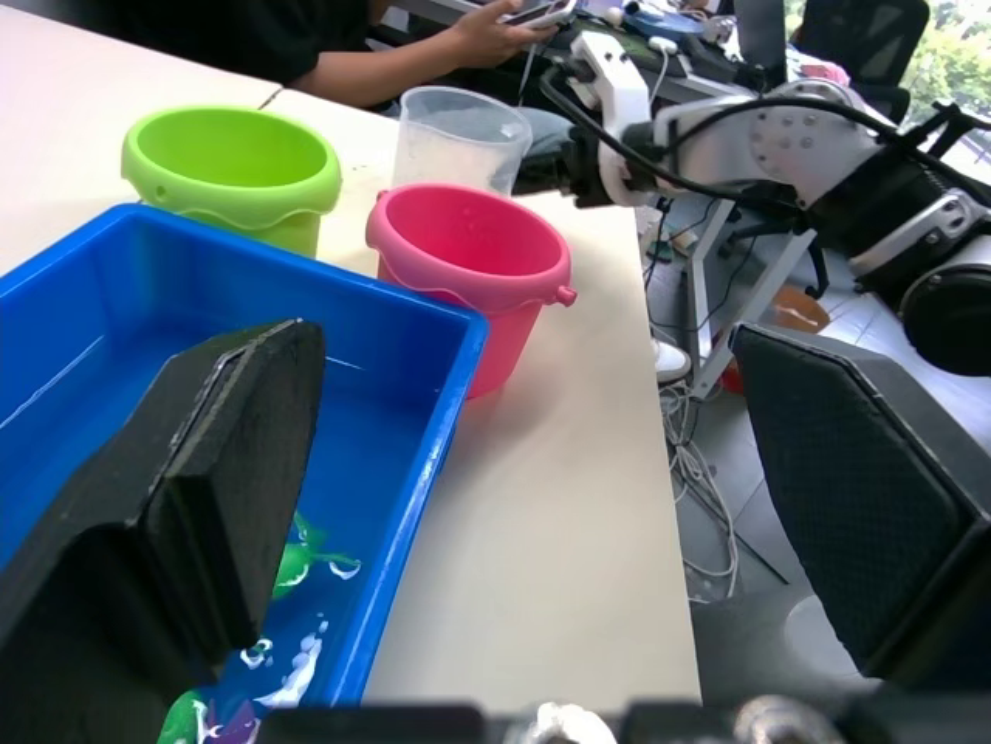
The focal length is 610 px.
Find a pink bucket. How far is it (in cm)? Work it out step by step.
Pixel: (456, 244)
Endpoints: (415, 185), (529, 334)
Size in the image = √((529 − 415)² + (334 − 185)²) = 188 px
Physical size ≈ 11.2 cm
Depth = focal length × physical size ÷ size in the image = 610 × 11.2 ÷ 188 = 36.3 cm
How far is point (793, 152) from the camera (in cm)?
36.7
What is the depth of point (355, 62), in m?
0.952
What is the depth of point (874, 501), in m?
0.067
